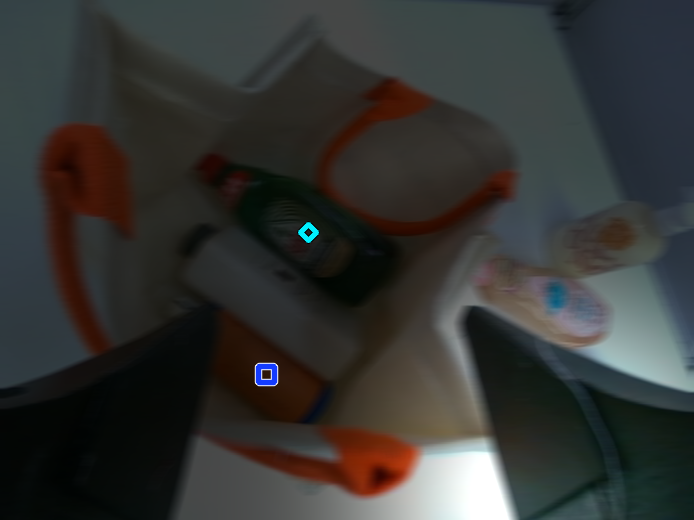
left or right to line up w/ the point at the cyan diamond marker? Left
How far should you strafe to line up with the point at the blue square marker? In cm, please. 7.0 cm to the left
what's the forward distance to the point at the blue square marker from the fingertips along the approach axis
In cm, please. 8.1 cm
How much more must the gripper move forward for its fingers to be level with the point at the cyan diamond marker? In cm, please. 19.1 cm
